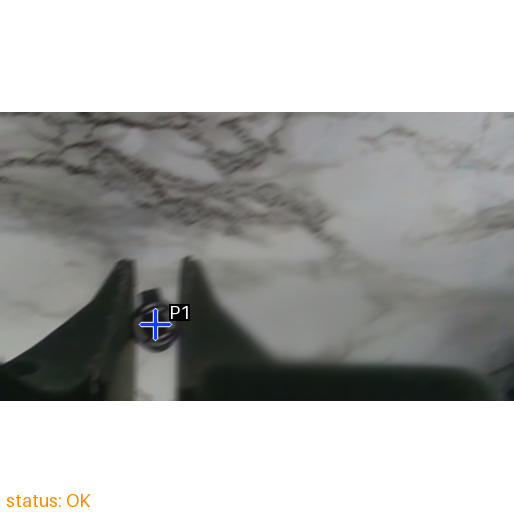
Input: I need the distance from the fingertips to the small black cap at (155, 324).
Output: The straight-line distance between the gripper tips and the small black cap at (155, 324) is 0.017 metres.
